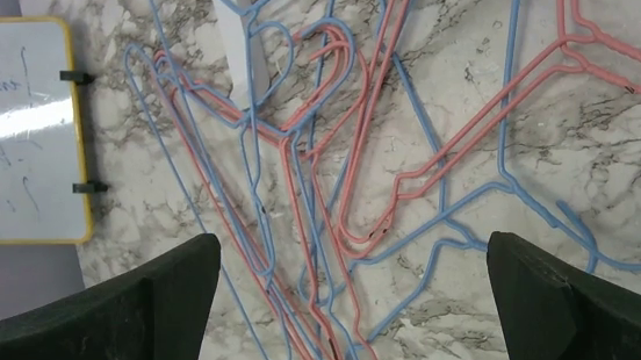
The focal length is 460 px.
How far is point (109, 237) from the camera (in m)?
0.650
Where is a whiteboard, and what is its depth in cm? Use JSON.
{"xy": [42, 159], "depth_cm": 60.8}
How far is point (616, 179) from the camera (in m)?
0.263
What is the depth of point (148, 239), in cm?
58.8
